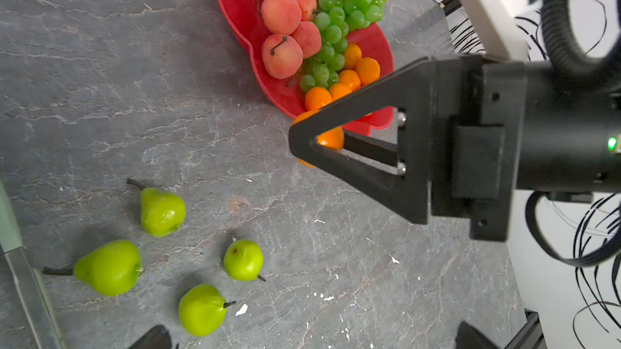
Ignoring sideways offset, the grapes near (347, 0) are ahead of the fingertips along the approach axis by 36 centimeters.
Centering the claw on the grapes near (347, 0) means moving it 4 centimeters to the right and 9 centimeters up.
